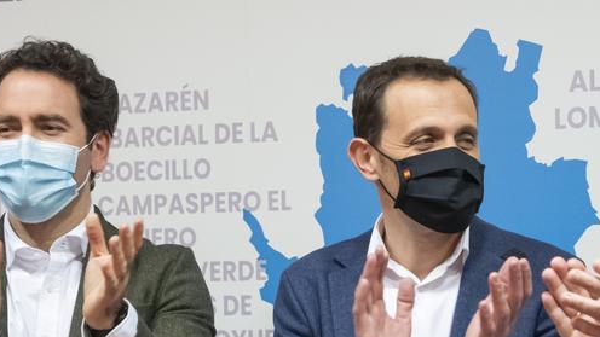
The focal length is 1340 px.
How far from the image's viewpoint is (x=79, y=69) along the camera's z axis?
3184mm

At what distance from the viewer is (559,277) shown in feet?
8.18

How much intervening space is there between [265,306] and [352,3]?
2.94 feet

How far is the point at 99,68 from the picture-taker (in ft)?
13.0

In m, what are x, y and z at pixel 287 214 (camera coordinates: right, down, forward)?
(-0.04, 0.13, 3.81)

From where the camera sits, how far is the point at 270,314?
3.80 metres

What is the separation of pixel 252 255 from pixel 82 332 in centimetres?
113

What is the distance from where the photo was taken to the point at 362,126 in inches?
124

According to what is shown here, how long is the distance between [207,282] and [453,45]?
38.3 inches

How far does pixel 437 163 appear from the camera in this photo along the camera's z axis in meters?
2.93

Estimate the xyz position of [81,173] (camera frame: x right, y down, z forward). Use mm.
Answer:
(-507, 12, 3113)

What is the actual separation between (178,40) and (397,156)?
3.73 ft

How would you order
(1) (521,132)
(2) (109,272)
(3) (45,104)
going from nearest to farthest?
(2) (109,272) → (3) (45,104) → (1) (521,132)

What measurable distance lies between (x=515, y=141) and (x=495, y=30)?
31 centimetres

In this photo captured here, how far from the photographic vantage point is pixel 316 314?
9.66 ft

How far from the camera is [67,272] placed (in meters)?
3.04

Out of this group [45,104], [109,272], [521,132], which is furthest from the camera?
[521,132]

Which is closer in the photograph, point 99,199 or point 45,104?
point 45,104

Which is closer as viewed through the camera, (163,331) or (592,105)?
(163,331)

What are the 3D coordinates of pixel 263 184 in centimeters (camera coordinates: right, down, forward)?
(-11, 5, 383)

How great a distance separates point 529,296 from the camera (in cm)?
273

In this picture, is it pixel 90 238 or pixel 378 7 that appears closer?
pixel 90 238

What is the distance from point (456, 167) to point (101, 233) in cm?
80
